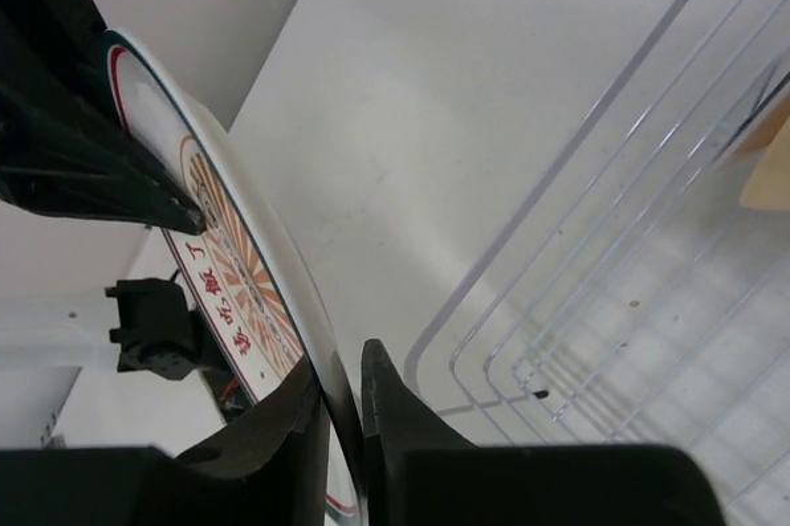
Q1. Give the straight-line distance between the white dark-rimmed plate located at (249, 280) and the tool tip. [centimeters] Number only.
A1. 7.5

